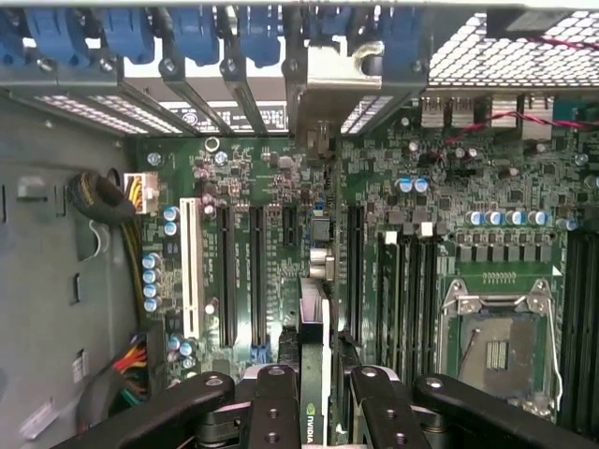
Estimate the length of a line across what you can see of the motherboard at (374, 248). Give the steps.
Real span ~ 27.5 cm
Edge pixels: (143, 228), (565, 266)
Apparent span = sqrt((565 - 143)**2 + (266 - 228)**2) = 424 px
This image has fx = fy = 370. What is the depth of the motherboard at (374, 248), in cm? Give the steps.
Distance from the camera = focal length * real span / apparent span = 370 * 27.5 / 424 = 24.0 cm
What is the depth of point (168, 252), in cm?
23.1
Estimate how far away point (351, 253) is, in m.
0.235
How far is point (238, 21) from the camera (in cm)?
11.0
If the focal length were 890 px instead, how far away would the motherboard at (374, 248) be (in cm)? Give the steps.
Distance from the camera = focal length * real span / apparent span = 890 * 27.5 / 424 = 57.7 cm
